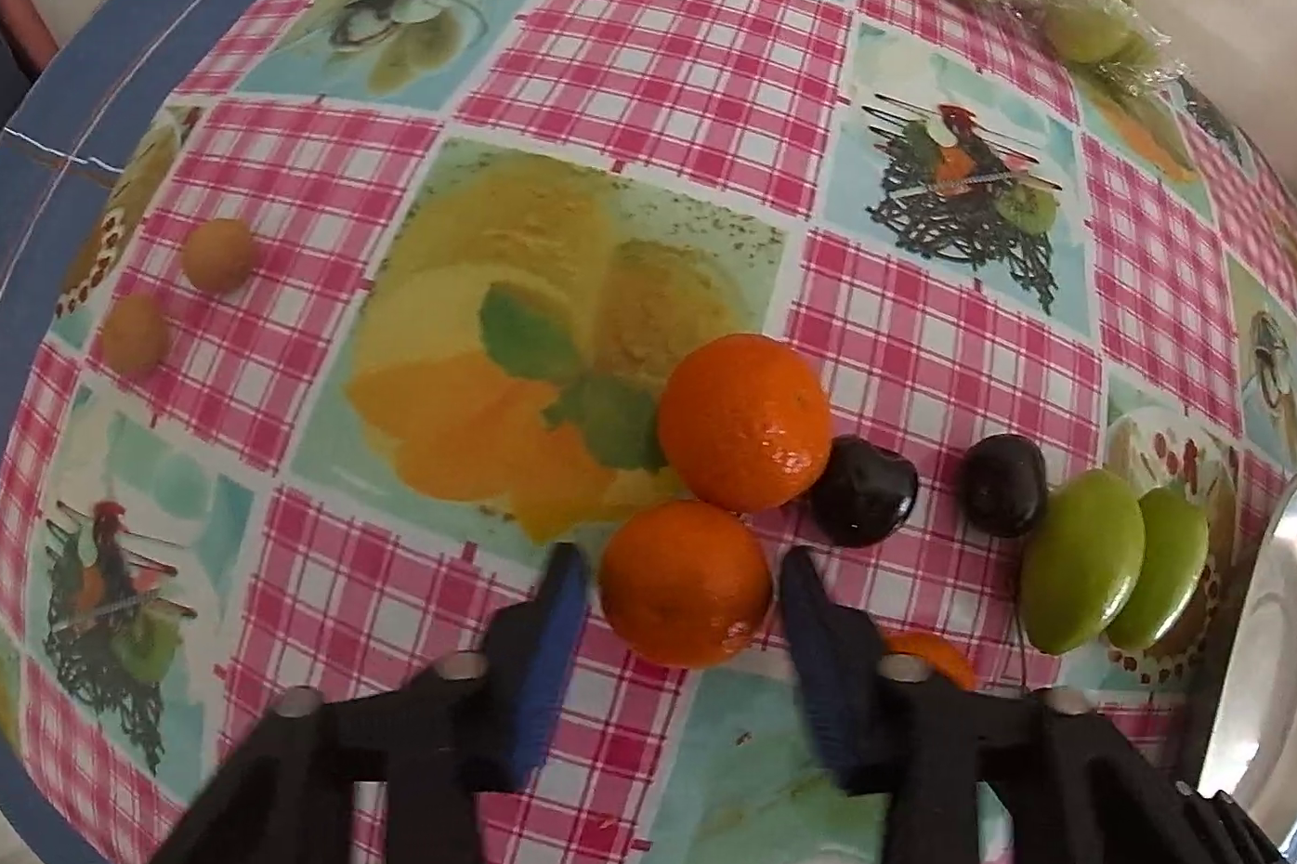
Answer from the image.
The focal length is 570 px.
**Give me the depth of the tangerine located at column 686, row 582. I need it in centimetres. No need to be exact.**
The estimated depth of the tangerine located at column 686, row 582 from the camera is 11 cm.

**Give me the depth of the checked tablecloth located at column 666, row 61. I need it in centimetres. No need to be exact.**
The estimated depth of the checked tablecloth located at column 666, row 61 from the camera is 18 cm.

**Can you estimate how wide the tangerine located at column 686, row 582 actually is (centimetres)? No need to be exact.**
Width-wise, the tangerine located at column 686, row 582 comes in at 4 cm.

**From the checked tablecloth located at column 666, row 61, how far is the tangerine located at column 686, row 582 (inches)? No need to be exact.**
Measured in 3D, the distance from the checked tablecloth located at column 666, row 61 to the tangerine located at column 686, row 582 is 7 in.

